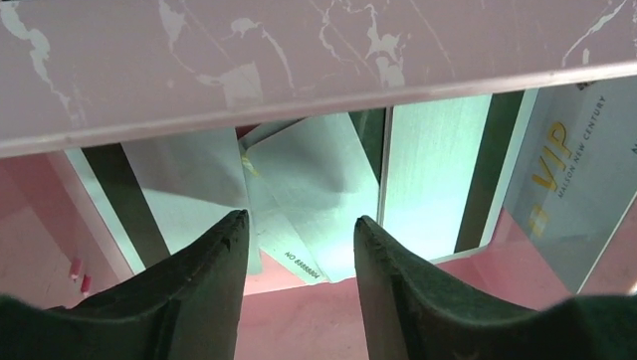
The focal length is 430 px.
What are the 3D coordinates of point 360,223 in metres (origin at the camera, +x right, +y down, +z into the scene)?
(0.013, 0.014, 0.136)

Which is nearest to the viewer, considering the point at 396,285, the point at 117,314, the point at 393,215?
the point at 117,314

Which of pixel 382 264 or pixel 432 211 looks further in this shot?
pixel 432 211

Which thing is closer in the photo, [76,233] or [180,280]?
[180,280]

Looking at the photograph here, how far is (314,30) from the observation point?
88mm

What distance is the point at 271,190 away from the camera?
0.158 metres

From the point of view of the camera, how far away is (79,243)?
139mm

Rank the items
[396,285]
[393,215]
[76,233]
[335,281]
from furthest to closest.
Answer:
1. [335,281]
2. [393,215]
3. [76,233]
4. [396,285]

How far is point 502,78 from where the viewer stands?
74mm

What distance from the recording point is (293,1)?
100mm

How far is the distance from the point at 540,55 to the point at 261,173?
97mm

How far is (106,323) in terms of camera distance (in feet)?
0.148

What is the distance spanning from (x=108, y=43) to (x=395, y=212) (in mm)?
124

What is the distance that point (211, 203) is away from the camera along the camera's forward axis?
0.157 metres

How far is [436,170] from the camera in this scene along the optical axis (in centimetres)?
16.7

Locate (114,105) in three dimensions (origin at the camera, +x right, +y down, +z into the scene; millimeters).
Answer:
(-34, -12, 70)

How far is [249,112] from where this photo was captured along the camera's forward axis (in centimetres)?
6.9

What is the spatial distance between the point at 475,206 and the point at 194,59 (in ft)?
0.464

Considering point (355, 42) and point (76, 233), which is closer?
point (355, 42)

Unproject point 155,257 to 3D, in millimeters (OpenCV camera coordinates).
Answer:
(-65, 31, 170)

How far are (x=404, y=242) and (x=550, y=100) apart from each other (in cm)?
8.1
